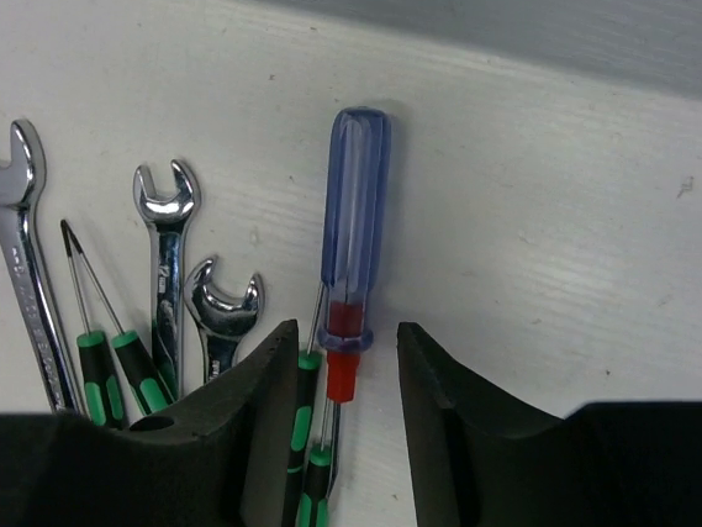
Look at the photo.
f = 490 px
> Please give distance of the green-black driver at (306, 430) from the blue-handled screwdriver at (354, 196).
Roughly 0.096 m
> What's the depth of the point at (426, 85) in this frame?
Roughly 0.153 m
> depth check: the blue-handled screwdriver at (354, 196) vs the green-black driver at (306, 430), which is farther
The green-black driver
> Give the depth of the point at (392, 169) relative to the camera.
Roughly 0.162 m
